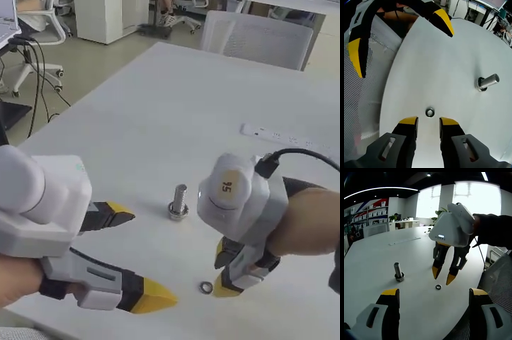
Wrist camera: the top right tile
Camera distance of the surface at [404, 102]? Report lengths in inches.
~6.0 inches

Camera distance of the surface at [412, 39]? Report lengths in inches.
~7.8 inches

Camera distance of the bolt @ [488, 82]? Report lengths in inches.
~4.5 inches

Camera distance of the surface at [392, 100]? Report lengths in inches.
~6.0 inches

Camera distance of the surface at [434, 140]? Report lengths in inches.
~5.0 inches

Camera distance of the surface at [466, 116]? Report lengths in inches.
~5.5 inches

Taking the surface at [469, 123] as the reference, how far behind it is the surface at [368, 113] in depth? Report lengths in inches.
~0.9 inches

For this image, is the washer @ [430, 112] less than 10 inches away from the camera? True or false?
true

